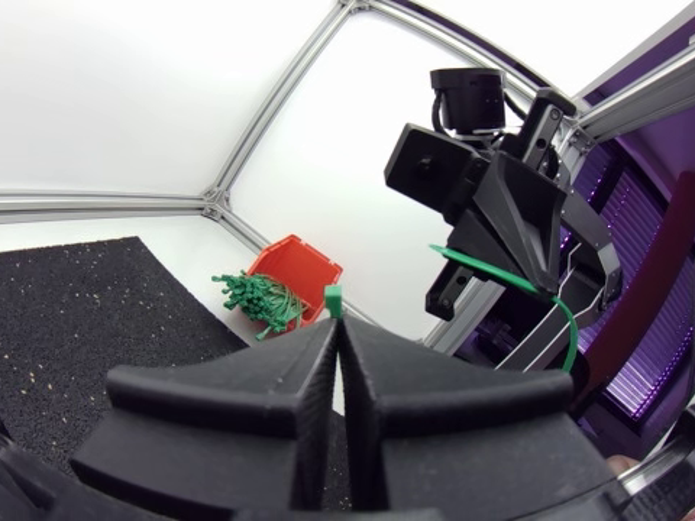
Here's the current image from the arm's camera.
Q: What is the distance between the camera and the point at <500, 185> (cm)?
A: 14.7 cm
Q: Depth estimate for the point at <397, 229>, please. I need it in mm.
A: 811 mm
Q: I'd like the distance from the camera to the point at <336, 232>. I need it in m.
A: 0.844 m
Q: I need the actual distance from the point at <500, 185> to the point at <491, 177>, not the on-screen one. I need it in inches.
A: 0.4 in
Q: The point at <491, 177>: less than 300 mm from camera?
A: Yes
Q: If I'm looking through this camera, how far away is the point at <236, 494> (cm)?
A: 2.8 cm
